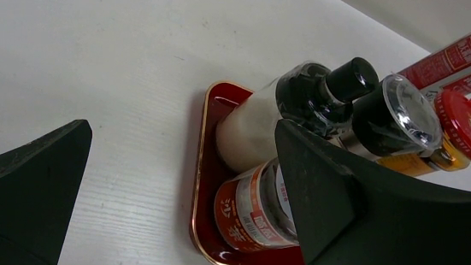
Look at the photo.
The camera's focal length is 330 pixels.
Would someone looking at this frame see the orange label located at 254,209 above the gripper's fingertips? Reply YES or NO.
NO.
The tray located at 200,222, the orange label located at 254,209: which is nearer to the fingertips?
The orange label.
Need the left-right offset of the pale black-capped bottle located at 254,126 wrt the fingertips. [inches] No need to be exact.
Right: 2 inches.
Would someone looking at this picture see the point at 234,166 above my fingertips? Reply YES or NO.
NO.
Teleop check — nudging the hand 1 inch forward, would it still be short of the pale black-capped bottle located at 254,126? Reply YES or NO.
YES.
